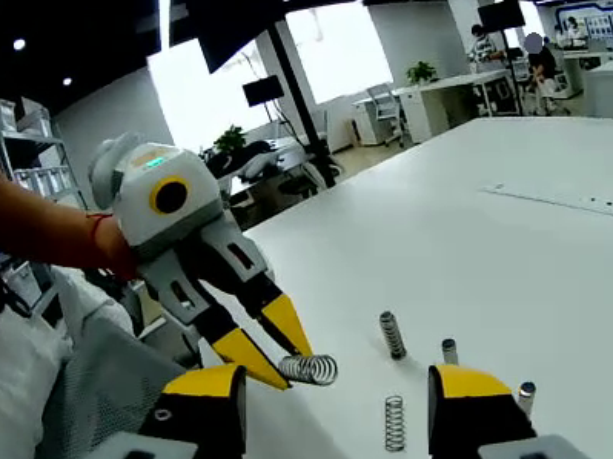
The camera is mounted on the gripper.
Query: What's the z-distance of the loose spring seen at (x=394, y=421) from the camera?
Result: 0.24 metres.
Query: What's the z-distance of pixel (x=556, y=60) from the camera?
Result: 2.97 metres.
Query: What's the z-distance of pixel (x=395, y=103) from the camera?
Result: 4.13 metres.
Query: What's the z-distance of pixel (x=109, y=252) from the camera?
Result: 0.24 metres.
Query: What's the z-distance of pixel (x=390, y=343) from the camera?
Result: 0.30 metres.
Query: What's the z-distance of pixel (x=538, y=108) from the camera?
Result: 3.12 metres.
Query: Tell me how far into the scene pixel (x=549, y=62) sits, measured from the camera.
Result: 2.91 metres.
